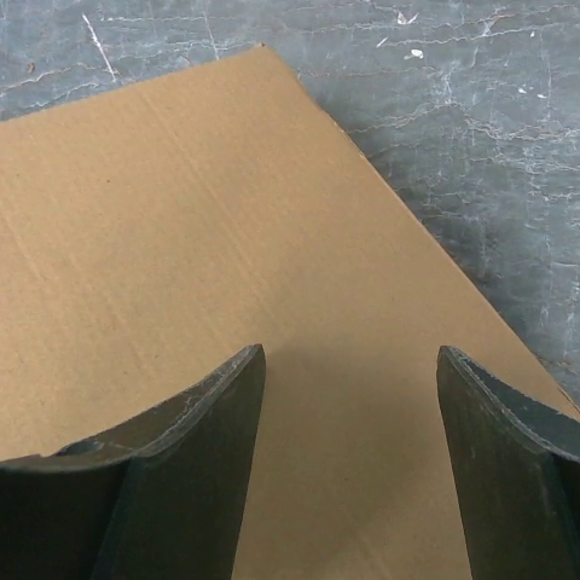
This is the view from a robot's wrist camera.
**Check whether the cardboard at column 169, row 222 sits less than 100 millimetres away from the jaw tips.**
Yep

